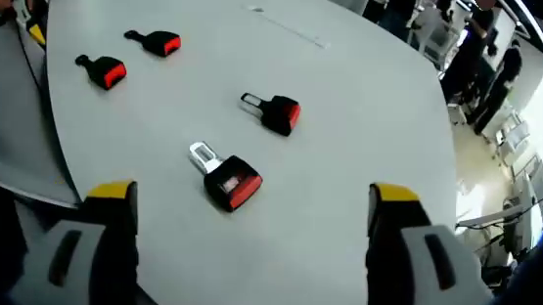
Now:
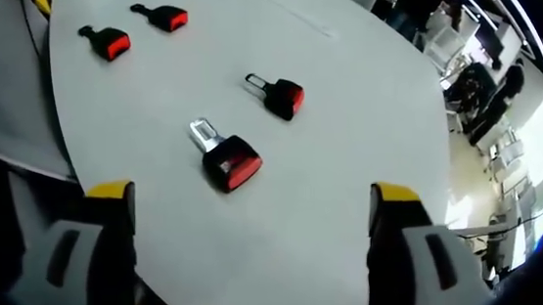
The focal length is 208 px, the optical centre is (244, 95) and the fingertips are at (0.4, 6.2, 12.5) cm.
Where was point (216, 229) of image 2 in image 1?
[220, 247]
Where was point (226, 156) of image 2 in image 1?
[226, 177]
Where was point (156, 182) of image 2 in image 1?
[159, 201]
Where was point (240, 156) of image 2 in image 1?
[240, 176]
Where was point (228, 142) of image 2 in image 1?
[228, 162]
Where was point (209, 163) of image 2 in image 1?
[211, 184]
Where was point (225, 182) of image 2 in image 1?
[227, 201]
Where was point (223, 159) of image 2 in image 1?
[224, 179]
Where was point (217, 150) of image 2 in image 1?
[217, 171]
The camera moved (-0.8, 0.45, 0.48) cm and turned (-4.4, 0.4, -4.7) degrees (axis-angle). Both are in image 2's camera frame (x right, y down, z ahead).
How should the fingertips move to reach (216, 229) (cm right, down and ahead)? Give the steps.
Match in image 1: (220, 247)
Lens distortion: too large to triangulate
Depth by eye ≈ 16.9 cm
Right of the camera ≈ -2.7 cm
Down from the camera ≈ 12.9 cm
Offset = (right, down, depth) - fingertips = (-2.7, 12.9, 16.9) - (0.4, 6.2, 12.5) = (-3.1, 6.7, 4.4) cm
Between the fingers? no
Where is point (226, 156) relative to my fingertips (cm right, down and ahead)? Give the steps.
Match in image 1: (226, 177)
Lens distortion: small
Corrected for the turn = (226, 177) rotated by (4.4, -0.4, 4.7) degrees = (219, 157)
Parallax in x = 219 - 226 = -7 px, too small to triangulate
Depth by eye ≈ 19.7 cm
Right of the camera ≈ -1.7 cm
Down from the camera ≈ 6.0 cm
Offset = (right, down, depth) - fingertips = (-1.7, 6.0, 19.7) - (0.4, 6.2, 12.5) = (-2.1, -0.2, 7.2) cm
Between the fingers? no
